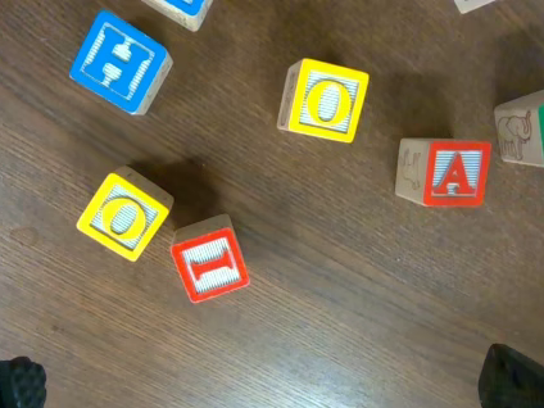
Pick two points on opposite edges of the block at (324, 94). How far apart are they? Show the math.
Actual span ≈ 3.0 cm
Edges: (315, 135), (331, 64)
Apparent span = √((331 − 315)² + (135 − 64)²) = 73 px
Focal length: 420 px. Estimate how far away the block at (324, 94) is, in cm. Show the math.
Distance = focal length × actual span / apparent span = 420 × 3.0 / 73 = 17.3 cm
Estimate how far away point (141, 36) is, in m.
0.165
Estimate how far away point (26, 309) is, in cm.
22.1
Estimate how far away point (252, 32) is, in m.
0.196
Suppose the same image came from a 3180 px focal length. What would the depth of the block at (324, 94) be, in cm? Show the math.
Distance = focal length × actual span / apparent span = 3180 × 3.0 / 73 = 130.7 cm
